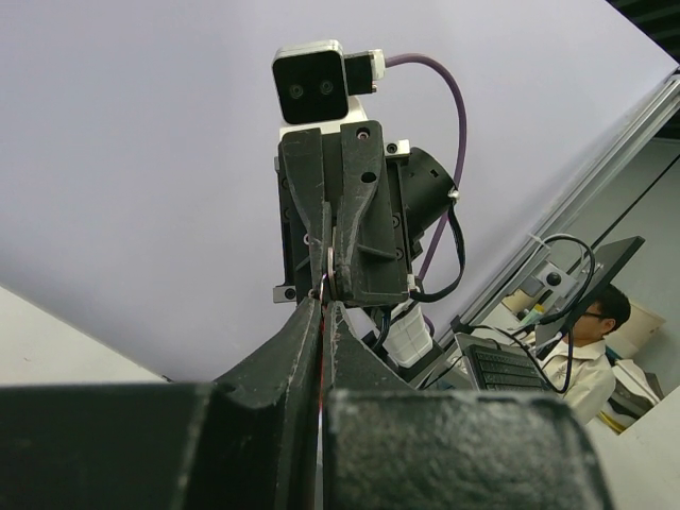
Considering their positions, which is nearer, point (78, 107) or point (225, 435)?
point (225, 435)

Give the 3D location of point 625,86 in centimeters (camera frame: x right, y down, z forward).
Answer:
(44.5, -26.8, 63.9)

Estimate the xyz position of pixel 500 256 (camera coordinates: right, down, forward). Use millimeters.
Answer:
(284, -6, 726)

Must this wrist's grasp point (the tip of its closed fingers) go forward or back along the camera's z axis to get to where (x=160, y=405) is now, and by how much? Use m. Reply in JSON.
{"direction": "back", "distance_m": 0.116}

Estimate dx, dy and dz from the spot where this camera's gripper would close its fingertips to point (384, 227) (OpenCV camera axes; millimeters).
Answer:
(30, -34, 74)

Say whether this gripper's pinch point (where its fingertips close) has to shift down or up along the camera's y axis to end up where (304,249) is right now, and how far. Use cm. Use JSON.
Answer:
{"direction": "up", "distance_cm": 2.3}

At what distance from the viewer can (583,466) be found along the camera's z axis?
3.0 centimetres

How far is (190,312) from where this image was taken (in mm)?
772

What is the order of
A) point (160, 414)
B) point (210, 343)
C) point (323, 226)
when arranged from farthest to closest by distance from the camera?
point (210, 343), point (323, 226), point (160, 414)

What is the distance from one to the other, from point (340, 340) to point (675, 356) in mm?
3009

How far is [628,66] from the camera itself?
63.0cm

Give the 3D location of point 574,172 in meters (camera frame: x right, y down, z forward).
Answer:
(0.389, -0.143, 0.681)

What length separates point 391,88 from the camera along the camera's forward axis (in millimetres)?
644

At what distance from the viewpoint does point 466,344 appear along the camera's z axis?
69.7 centimetres

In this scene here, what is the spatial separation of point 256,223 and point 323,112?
48.0 centimetres

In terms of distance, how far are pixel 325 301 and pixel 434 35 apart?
60.7 centimetres

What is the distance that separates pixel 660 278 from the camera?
272.6cm

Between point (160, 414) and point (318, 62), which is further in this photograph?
point (318, 62)

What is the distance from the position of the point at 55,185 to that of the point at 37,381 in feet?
1.061

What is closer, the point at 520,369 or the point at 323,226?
the point at 323,226

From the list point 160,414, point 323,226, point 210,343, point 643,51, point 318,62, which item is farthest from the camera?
point 210,343

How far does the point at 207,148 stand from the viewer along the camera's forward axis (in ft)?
2.237

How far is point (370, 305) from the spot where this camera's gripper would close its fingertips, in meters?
0.049

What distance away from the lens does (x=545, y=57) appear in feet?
2.059

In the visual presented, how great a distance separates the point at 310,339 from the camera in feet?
0.352

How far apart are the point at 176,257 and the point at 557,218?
2.135 feet

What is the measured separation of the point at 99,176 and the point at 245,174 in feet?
0.819
